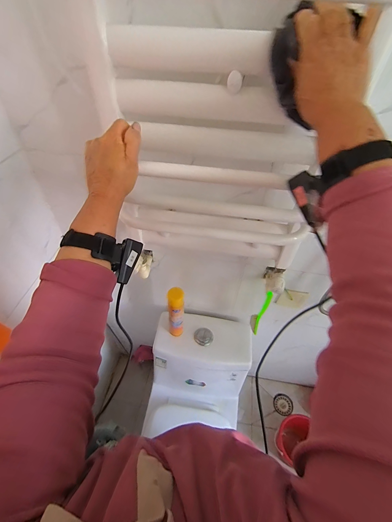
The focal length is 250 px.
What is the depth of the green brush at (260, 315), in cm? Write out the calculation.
Opposite edges: (271, 291), (252, 332)
True span across the view ≈ 14.4 cm
Span in pixels = √((271 − 252)² + (332 − 291)²) = 45 px
Distance from the camera = focal length × true span ÷ span in pixels = 250 × 14.4 ÷ 45 = 80.0 cm
